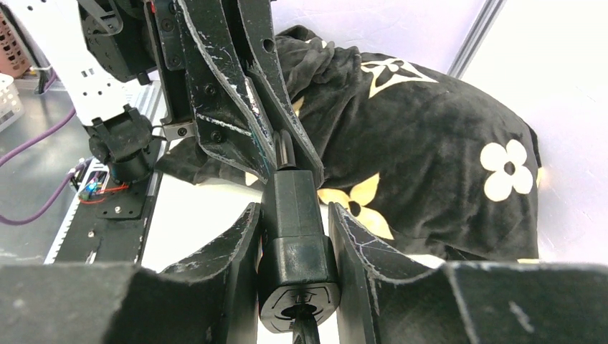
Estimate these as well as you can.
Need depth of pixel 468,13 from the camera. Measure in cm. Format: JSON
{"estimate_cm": 72.9}
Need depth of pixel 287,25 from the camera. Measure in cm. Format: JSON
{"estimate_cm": 71.0}
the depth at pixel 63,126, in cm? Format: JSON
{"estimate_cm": 64.0}
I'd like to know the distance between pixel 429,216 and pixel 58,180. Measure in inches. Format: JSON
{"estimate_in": 25.6}
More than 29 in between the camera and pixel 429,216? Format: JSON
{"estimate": false}
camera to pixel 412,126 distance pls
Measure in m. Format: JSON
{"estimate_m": 0.487}
